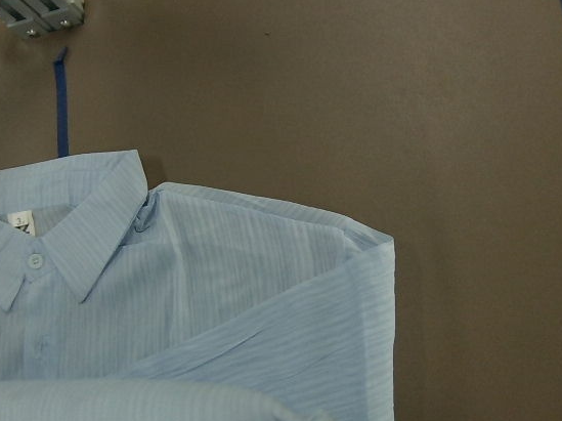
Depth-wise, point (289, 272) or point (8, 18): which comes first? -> Closer: point (289, 272)
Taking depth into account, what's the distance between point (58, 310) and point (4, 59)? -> Somewhere around 0.24 m.
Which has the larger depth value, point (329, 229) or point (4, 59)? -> My answer is point (4, 59).
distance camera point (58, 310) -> I'd say 0.36 m.
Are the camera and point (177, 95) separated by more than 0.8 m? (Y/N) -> N.
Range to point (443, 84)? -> That's 0.34 m.
